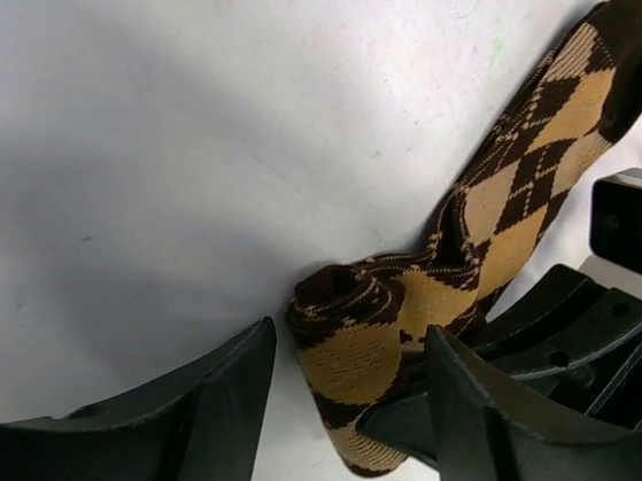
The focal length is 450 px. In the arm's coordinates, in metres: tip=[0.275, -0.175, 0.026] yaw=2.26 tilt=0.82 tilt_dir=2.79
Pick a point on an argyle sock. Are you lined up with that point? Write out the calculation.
Argyle sock: pixel (358, 320)
Going straight down, the gripper lands at: (348, 331)
Offset right in the image: about 0.002 m
Offset up in the image: about 0.005 m
Image right, in the arm's axes = (cos(yaw), sin(yaw)) = (cos(2.26), sin(2.26)) = (-0.636, 0.772)
Image up, in the arm's axes = (-sin(yaw), cos(yaw)) = (-0.772, -0.636)
Move = offset right * image right + offset up * image up = 0.002 * (-0.636, 0.772) + 0.005 * (-0.772, -0.636) = (-0.005, -0.002) m
New position = tip + move = (0.275, -0.175) + (-0.005, -0.002) = (0.270, -0.177) m
Distance to move = sqrt((-0.005)^2 + (-0.002)^2) = 0.005 m
Lined up (within 0.02 m)? 0.005 < 0.02, so yes
